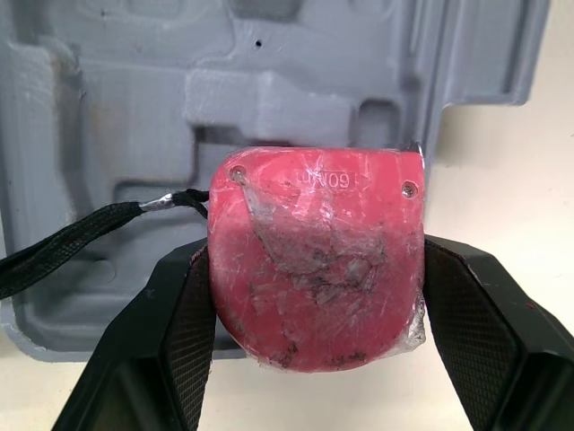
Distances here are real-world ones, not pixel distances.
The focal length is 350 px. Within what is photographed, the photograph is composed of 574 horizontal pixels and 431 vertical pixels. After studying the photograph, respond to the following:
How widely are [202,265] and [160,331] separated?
0.085 feet

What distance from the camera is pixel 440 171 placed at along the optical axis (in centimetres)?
12.4

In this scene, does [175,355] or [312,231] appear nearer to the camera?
[175,355]

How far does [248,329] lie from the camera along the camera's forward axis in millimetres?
82

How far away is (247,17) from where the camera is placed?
0.098m

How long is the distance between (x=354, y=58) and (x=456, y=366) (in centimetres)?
8.6

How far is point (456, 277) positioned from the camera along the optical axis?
0.079 m

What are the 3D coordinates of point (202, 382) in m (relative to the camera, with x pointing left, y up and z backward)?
(0.019, -0.037, -0.078)

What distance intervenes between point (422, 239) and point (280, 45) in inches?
2.62

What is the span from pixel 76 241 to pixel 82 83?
0.135 feet

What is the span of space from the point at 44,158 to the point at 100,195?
0.052ft

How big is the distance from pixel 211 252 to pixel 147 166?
0.034 m

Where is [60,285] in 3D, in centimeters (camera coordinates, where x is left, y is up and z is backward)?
(6.5, -2.0, -10.2)

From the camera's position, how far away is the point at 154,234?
0.105 meters

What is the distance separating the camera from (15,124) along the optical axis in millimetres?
87

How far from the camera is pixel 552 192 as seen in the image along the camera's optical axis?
0.440 ft

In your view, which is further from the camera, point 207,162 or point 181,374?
point 207,162

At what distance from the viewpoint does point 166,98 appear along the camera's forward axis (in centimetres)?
9.7

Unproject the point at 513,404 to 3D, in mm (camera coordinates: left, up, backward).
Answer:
(-40, -33, -61)

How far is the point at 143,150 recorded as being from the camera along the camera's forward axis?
0.099 metres

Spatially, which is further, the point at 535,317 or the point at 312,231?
the point at 312,231
